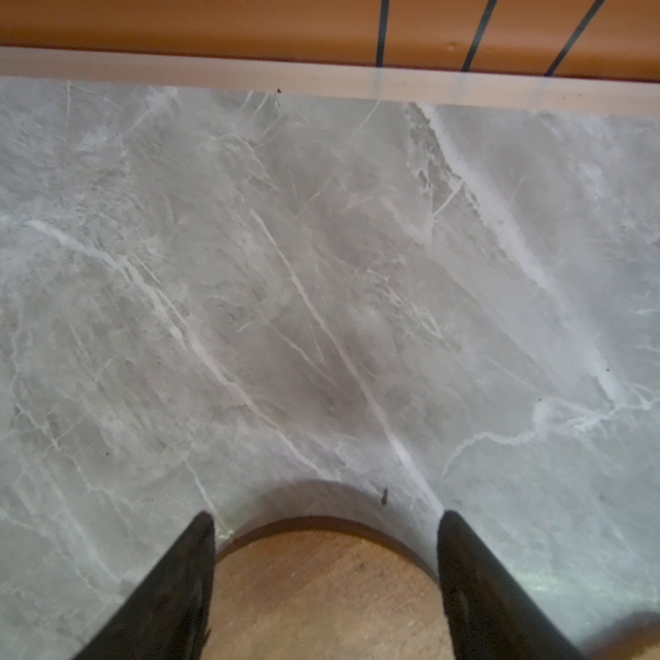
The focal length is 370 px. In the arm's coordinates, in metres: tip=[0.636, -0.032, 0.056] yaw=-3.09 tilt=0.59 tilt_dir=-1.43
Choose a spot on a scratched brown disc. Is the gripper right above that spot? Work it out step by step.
Scratched brown disc: pixel (320, 589)
Spot straight below the gripper: (330, 491)
Error right in the image ~ -0.003 m
Error up in the image ~ -0.025 m
Image right, in the arm's axes = (cos(yaw), sin(yaw)) = (cos(-3.09), sin(-3.09)) = (-0.999, -0.052)
Image up, in the arm's axes = (-sin(yaw), cos(yaw)) = (0.052, -0.999)
Move = error right * image right + error up * image up = -0.003 * (-0.999, -0.052) + (-0.025) * (0.052, -0.999) = (0.002, 0.025) m
Target = tip + move = (0.636, -0.032) + (0.002, 0.025) = (0.638, -0.007) m
Distance to move = sqrt(0.002**2 + 0.025**2) = 0.025 m
Lined up (within 0.02 m)? 0.025 >= 0.02, so no
